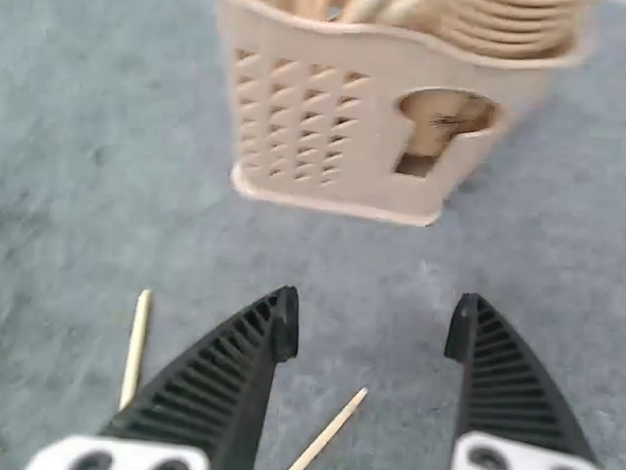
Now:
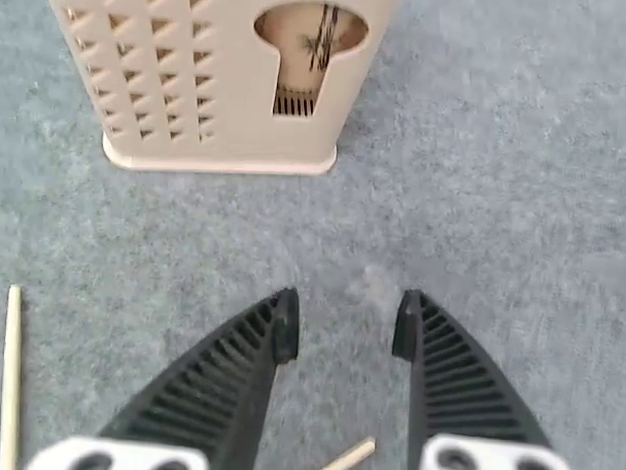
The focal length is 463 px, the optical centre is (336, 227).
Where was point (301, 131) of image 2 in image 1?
[414, 188]
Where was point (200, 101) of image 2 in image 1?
[329, 154]
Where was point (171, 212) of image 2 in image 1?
[279, 243]
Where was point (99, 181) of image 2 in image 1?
[224, 207]
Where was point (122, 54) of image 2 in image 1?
[273, 111]
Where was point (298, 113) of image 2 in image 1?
[415, 173]
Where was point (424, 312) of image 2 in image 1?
on the gripper
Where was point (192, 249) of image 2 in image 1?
[294, 281]
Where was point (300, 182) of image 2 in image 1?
[401, 231]
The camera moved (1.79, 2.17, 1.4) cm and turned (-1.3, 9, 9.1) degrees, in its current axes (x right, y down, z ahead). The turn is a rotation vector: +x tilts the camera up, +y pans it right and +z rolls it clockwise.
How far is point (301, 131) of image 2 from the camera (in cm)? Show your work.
In image 1: (414, 188)
Lens distortion: small
Without the rotation = (414, 188) rotated by (1.3, -9, -9.1) degrees = (333, 172)
Disparity in y = 172 - 131 = 41 px
Pixels from centre = 172 - 227 = -55 px
Depth = (focal length * move down - pixels from centre * move ahead) / disparity = (463 * 2.17 - (-55) * 1.4) / 41 = (1004.71 - (-77)) / 41 = 1081.71 / 41 = 26.4 cm
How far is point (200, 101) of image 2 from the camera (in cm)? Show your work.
In image 1: (329, 154)
Lens distortion: small
Without the rotation = (329, 154) rotated by (1.3, -9, -9.1) degrees = (243, 150)
Disparity in y = 150 - 101 = 49 px
Pixels from centre = 150 - 227 = -77 px
Depth = (focal length * move down - pixels from centre * move ahead) / disparity = (463 * 2.17 - (-77) * 1.4) / 49 = (1004.71 - (-107.8)) / 49 = 1112.51 / 49 = 22.7 cm
